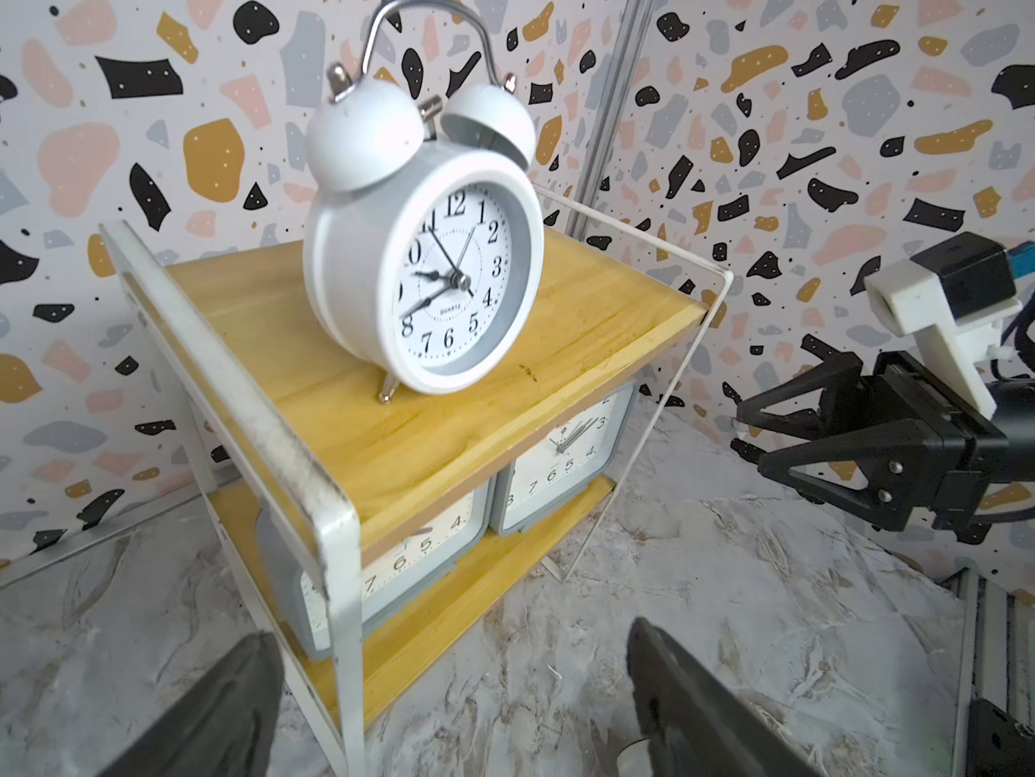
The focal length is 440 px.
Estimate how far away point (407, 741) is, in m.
0.375
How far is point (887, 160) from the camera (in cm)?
53.2
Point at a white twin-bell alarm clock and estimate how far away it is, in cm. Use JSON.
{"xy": [422, 260], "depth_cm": 14.8}
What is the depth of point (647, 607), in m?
0.495
